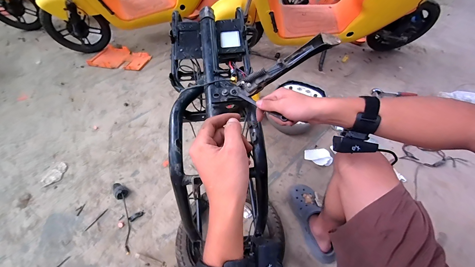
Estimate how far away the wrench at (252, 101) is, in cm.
41.4
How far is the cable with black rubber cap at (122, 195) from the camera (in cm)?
79.6
